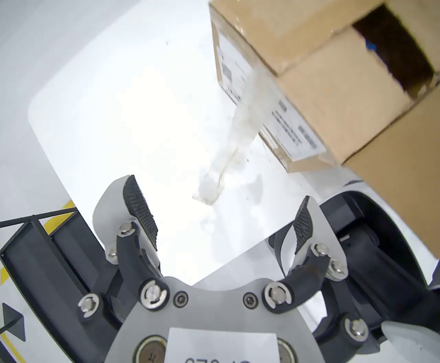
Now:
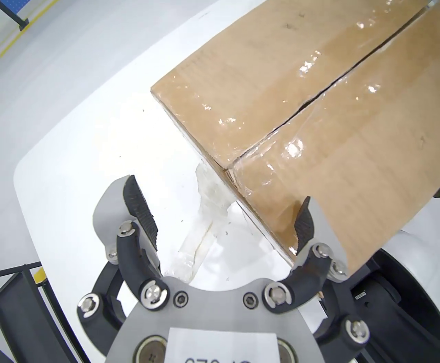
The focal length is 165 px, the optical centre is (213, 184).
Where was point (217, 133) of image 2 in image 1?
[271, 41]
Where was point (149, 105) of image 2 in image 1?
[173, 37]
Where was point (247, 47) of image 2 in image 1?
out of view
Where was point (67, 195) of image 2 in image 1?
[92, 127]
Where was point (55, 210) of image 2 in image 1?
[79, 142]
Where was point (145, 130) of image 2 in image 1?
[170, 62]
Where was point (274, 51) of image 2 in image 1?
out of view
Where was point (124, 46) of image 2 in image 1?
out of view
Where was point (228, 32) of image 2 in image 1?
out of view
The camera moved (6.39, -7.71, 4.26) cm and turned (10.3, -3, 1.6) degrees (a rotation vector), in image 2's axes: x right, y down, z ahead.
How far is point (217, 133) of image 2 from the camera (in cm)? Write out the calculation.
Same point in image 1: (271, 41)
Lens distortion: too large to triangulate
Depth ≈ 14.7 cm
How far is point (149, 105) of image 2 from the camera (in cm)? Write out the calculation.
Same point in image 1: (173, 37)
Lens distortion: too large to triangulate
Depth ≈ 35.0 cm
